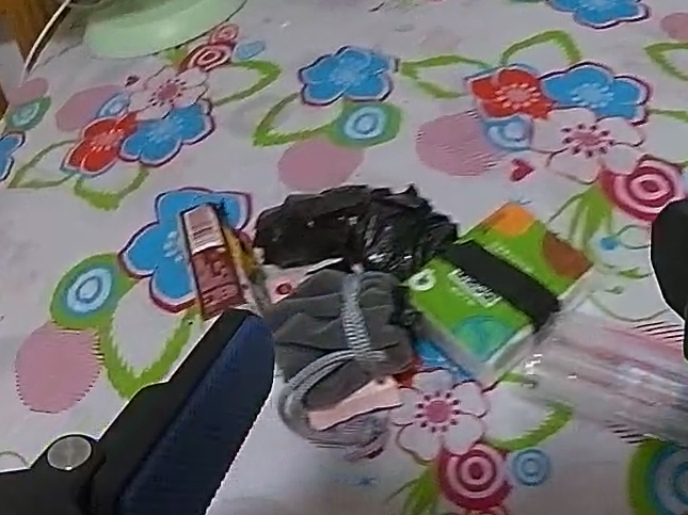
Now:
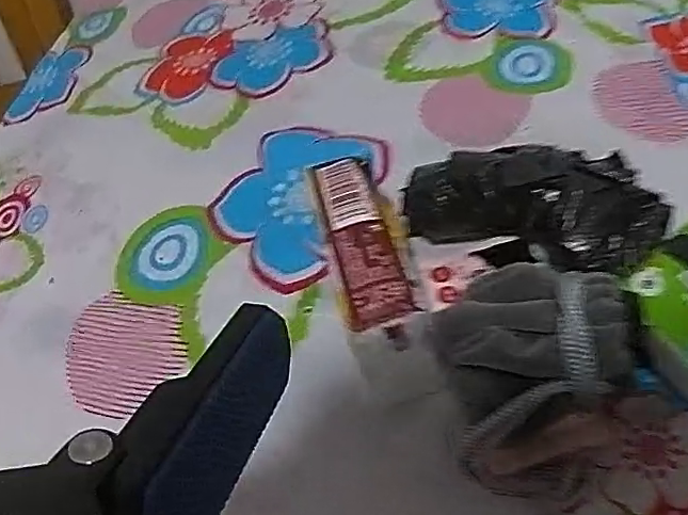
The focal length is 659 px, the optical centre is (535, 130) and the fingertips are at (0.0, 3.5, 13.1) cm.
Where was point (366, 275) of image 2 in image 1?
[210, 282]
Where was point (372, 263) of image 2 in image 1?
[215, 274]
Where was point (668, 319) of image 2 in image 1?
[436, 306]
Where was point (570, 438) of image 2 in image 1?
[370, 402]
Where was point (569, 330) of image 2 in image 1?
[348, 312]
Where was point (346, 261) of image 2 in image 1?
[198, 275]
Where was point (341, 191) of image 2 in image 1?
[199, 227]
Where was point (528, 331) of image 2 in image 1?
[322, 316]
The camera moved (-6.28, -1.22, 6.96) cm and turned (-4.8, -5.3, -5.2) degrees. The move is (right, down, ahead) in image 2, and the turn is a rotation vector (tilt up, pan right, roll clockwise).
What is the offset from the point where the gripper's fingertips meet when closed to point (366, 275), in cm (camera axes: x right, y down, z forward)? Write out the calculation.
In image 1: (210, 282)
Lens distortion: too large to triangulate
Depth by eye ≈ 18.3 cm
Right of the camera ≈ -4.9 cm
Down from the camera ≈ 4.2 cm
From the fingertips = (right, down, depth) - fingertips = (-4.9, 4.2, 18.3) - (0.0, 3.5, 13.1) = (-4.9, 0.7, 5.2) cm
Between the fingers? no
